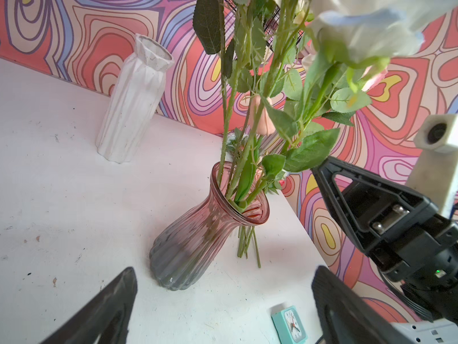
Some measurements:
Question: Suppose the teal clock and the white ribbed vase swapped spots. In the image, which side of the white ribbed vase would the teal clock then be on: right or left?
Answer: Left.

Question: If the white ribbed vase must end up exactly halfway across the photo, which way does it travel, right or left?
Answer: Right.

